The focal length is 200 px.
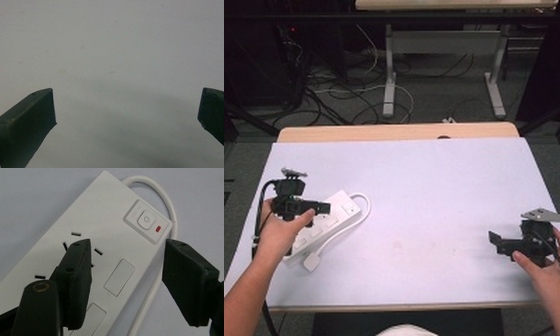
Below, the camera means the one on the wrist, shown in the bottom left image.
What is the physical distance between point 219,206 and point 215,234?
0.131 ft

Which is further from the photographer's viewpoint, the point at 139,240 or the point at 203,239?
the point at 203,239

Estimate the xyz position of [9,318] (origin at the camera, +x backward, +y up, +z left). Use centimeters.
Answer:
(-6.7, -2.3, 3.5)

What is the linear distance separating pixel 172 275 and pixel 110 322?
0.072 meters

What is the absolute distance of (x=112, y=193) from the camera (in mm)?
180

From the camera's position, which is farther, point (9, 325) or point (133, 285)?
point (133, 285)

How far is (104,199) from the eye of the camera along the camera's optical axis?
0.177 metres

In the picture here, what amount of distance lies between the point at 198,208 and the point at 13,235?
7.85 inches

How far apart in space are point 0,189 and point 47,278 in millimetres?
99

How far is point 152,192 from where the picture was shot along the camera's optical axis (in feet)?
0.720

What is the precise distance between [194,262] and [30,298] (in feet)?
0.220

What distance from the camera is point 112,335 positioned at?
17.2 centimetres

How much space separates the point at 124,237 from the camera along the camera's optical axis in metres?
0.172

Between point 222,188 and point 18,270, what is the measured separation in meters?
0.253

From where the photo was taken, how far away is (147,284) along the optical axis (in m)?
0.192

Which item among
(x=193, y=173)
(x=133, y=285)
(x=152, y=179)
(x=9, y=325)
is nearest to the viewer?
(x=9, y=325)

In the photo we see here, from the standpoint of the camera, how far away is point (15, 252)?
169mm

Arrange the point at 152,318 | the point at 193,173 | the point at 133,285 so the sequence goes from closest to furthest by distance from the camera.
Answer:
1. the point at 133,285
2. the point at 152,318
3. the point at 193,173

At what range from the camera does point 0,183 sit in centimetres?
18.1

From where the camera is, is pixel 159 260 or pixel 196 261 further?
pixel 159 260

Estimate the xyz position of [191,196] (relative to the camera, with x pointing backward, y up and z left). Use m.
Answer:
(-0.233, 0.066, -0.095)

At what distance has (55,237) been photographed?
0.517ft

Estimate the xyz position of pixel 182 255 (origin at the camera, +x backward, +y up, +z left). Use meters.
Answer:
(-0.092, -0.002, -0.033)
